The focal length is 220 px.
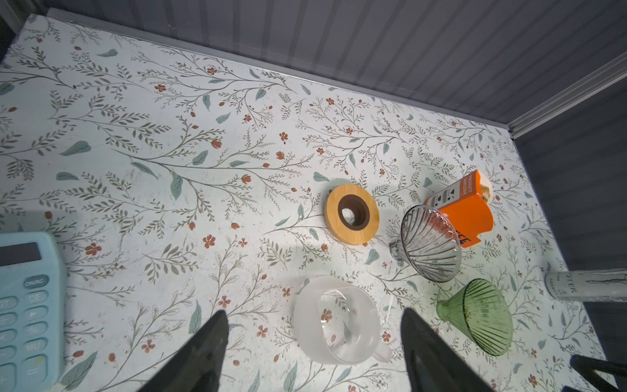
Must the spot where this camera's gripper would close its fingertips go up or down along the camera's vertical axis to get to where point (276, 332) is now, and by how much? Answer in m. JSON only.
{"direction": "down", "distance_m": 0.122}

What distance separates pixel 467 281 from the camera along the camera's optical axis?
0.43m

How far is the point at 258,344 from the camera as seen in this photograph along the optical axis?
289 millimetres

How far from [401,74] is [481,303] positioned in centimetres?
48.4

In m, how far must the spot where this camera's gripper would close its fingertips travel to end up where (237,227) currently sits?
0.26

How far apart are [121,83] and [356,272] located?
47.2 cm

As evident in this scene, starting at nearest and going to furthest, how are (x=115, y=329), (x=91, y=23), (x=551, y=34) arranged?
(x=115, y=329), (x=91, y=23), (x=551, y=34)

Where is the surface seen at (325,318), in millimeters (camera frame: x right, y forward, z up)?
(17, 324, -169)

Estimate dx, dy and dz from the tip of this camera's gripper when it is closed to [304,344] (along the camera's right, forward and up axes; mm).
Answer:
(-11, 190, -128)

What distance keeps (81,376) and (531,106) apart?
108.9cm

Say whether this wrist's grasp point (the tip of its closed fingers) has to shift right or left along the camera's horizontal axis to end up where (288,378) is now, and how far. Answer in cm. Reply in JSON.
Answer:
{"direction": "left", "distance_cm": 3.2}

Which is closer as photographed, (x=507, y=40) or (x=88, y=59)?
(x=88, y=59)

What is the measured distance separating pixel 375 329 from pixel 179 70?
0.49 m

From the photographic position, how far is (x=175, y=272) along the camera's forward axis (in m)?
0.29

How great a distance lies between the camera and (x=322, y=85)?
0.49 meters

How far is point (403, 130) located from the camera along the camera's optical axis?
527 millimetres

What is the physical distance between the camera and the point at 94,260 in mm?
263

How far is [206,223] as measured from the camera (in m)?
0.32

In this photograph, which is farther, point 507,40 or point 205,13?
point 507,40

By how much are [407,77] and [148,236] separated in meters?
0.61

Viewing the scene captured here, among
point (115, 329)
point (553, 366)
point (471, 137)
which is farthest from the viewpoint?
point (471, 137)

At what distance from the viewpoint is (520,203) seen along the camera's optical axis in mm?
578

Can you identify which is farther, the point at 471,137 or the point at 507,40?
the point at 471,137

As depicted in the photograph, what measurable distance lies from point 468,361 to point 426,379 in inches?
16.87

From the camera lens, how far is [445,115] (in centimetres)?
60.5

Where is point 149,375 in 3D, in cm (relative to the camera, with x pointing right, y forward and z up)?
(-18.3, 24.5, -18.7)

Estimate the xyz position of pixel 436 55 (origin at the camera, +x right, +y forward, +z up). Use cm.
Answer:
(27.8, 49.9, 29.8)
